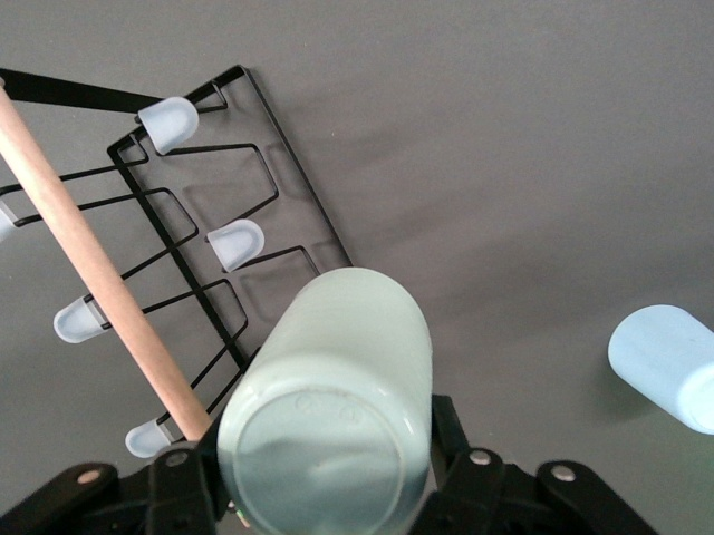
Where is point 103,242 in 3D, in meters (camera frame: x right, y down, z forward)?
(-0.219, -0.023, 0.366)

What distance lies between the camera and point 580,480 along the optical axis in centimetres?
10.0

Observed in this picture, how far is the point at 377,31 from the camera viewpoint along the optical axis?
313 mm

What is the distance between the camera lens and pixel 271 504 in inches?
4.61

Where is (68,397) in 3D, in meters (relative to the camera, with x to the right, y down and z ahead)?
(-0.280, 0.123, 0.411)

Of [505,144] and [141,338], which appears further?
[505,144]

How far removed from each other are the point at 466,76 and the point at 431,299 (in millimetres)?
175

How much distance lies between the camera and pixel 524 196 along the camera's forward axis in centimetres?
33.7

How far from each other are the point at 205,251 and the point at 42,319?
17.3cm

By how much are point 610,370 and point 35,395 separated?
1.748 feet

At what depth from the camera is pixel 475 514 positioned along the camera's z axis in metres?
0.085

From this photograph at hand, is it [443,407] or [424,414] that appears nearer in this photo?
[424,414]

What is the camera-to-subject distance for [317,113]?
1.082 ft

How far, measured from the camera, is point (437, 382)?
15.07 inches

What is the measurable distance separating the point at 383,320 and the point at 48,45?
14.09 inches

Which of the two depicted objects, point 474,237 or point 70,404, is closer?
point 474,237

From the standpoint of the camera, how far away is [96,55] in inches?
12.89
